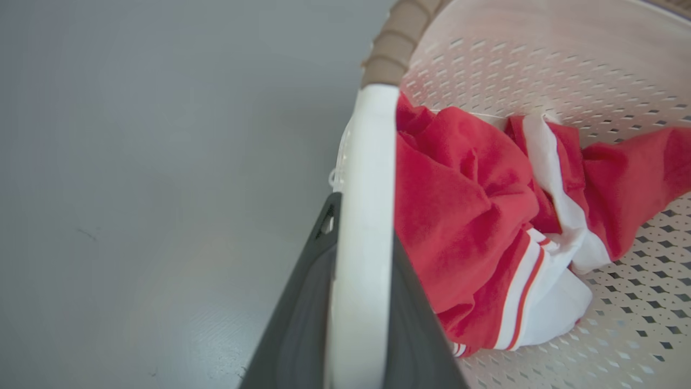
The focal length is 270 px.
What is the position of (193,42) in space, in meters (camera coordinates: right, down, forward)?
(-0.147, -0.141, 0.252)

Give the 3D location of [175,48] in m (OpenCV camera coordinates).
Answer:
(-0.165, -0.135, 0.251)

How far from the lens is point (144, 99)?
9.54 inches

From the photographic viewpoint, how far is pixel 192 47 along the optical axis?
9.90 inches

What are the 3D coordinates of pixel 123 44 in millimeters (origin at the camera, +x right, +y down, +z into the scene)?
(-214, -139, 246)

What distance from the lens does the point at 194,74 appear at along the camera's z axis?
24.4 centimetres

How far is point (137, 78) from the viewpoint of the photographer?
0.244 meters

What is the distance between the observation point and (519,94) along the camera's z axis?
18.7cm

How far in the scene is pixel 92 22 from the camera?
242 mm

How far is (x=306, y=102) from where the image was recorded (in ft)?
0.779

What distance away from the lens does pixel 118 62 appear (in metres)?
0.243

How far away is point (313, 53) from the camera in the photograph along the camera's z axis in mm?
239
